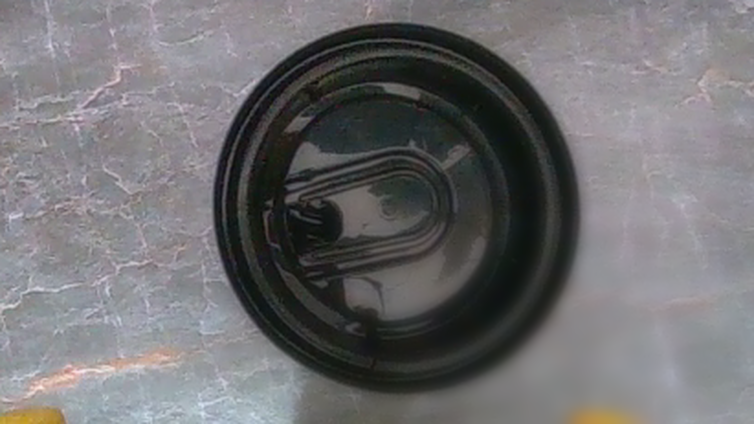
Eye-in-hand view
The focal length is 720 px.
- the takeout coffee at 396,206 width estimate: 9 centimetres.
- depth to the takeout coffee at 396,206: 19 centimetres.
